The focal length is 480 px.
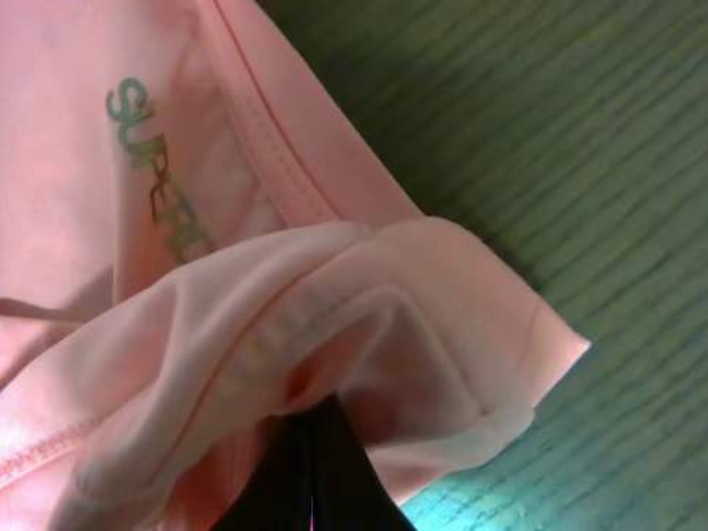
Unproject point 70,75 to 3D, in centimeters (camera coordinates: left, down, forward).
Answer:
(5.6, -3.8, 9.0)

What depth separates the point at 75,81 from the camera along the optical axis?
0.295 feet

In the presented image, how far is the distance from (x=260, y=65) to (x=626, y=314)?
0.086 m

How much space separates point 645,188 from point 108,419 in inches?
4.48

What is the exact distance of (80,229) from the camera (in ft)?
0.306

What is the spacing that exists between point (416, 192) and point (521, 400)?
4.5 centimetres

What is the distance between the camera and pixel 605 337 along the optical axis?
9.8 centimetres

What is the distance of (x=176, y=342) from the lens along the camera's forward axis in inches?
3.31

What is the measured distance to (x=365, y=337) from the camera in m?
0.087

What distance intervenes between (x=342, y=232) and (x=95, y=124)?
0.054m

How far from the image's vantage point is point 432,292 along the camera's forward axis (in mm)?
87

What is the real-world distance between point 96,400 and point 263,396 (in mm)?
33

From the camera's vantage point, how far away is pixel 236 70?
0.090 m

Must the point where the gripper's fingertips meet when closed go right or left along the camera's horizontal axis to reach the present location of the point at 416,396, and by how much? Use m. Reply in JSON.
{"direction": "right", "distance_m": 0.020}

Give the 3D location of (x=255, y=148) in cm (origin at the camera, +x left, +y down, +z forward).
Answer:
(1.9, -2.3, 9.1)

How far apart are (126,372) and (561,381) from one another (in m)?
0.085

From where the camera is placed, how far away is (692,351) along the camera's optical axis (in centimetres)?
9.9

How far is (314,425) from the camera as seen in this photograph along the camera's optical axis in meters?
0.081

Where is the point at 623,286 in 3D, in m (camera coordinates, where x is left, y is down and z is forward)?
(-0.052, 0.004, 0.098)

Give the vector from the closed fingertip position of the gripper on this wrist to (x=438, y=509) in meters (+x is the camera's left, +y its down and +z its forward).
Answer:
(-0.026, 0.016, 0.005)

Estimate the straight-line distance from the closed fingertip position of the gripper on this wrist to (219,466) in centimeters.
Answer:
1.9
